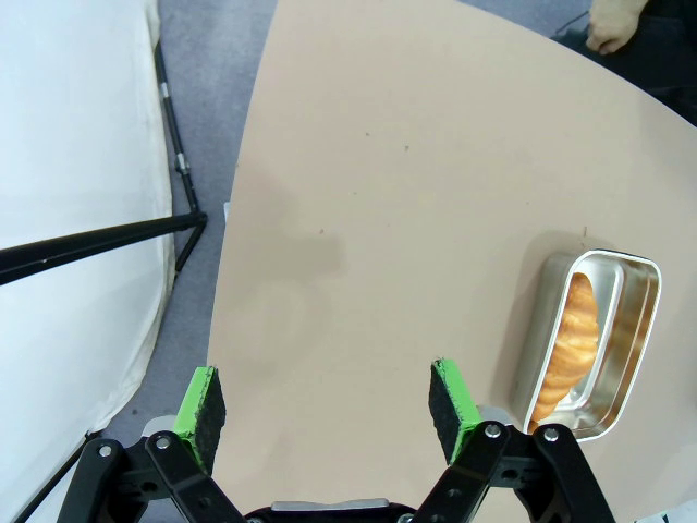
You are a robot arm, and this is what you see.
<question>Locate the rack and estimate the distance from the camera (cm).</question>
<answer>Not in the image</answer>
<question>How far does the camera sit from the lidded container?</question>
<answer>No lidded container visible</answer>
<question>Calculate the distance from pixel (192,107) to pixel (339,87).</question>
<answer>About 97.2 cm</answer>
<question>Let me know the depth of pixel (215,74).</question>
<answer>About 105.6 cm</answer>
